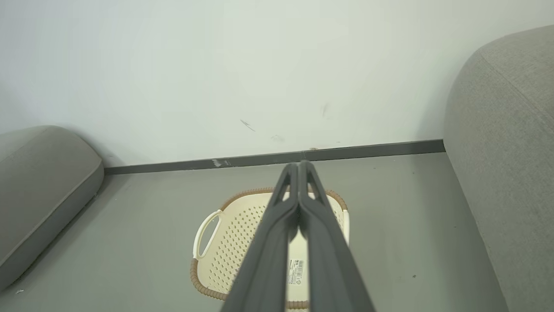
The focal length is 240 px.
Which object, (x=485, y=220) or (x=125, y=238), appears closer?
(x=485, y=220)

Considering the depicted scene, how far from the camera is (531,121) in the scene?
25.5 cm

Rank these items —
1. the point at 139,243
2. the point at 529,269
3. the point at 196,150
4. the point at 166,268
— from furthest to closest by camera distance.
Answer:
the point at 196,150 → the point at 139,243 → the point at 166,268 → the point at 529,269

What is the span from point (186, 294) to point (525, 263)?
2.060 ft

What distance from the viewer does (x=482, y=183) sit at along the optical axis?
1.113ft

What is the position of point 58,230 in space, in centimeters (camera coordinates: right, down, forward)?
(-77.5, 26.3, 84.5)

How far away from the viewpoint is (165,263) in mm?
660

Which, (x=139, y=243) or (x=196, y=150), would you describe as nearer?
(x=139, y=243)

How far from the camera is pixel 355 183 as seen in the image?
66.8 cm

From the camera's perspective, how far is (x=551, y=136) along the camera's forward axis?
227 millimetres

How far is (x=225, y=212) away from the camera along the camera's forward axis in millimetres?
547

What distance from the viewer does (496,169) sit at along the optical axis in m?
0.302

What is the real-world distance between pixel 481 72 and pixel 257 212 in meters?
0.516

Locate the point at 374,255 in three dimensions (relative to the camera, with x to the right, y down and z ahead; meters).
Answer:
(0.211, 0.215, 0.504)

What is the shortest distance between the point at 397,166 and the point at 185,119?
67.7 cm

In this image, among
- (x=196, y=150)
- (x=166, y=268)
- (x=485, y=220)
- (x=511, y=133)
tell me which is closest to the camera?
(x=511, y=133)

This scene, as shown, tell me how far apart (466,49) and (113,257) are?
1.067 metres

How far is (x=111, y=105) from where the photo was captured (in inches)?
33.91

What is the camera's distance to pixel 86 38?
0.696m

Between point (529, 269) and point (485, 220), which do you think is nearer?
point (529, 269)

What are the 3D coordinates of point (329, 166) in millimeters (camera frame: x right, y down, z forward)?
(167, 35, 746)

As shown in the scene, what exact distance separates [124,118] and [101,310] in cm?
61.3

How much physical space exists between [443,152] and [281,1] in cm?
57.2
